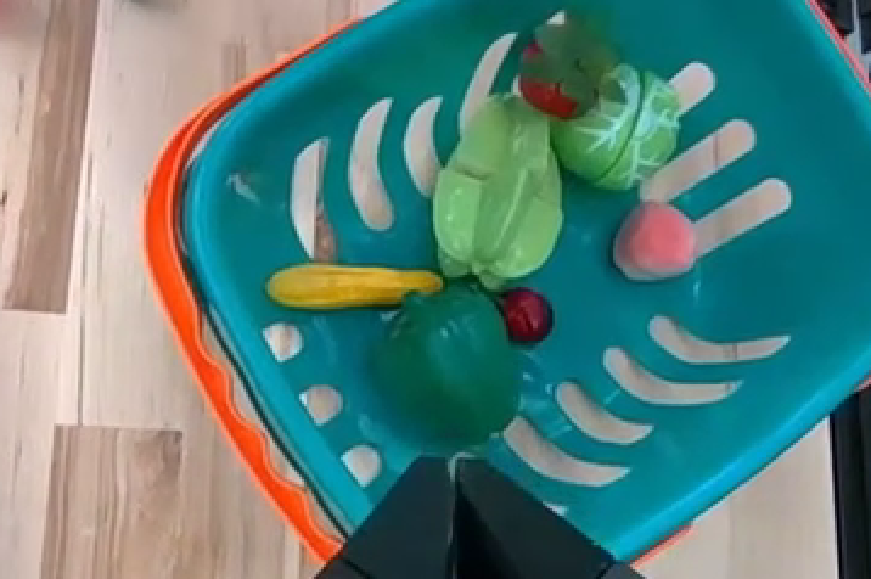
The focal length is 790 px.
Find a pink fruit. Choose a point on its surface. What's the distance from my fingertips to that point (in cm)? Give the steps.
Where the fingertips would meet: pixel (465, 499), depth ≈ 11.0 cm
Pink fruit: pixel (655, 242), depth ≈ 30.8 cm
Forward = object depth - fingertip depth = 30.8 - 11.0 = 19.8 cm
Right of the fingertips ≈ 9.3 cm
Down from the fingertips ≈ -6.6 cm
Distance = √(forward² + right² + down²) = √(19.8² + 9.3² + (-6.6)²) = 22.8 cm
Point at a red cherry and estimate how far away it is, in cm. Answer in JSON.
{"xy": [524, 307], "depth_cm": 30.0}
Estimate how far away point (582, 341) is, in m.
0.32
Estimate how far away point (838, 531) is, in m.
0.34
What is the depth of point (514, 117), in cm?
28.5
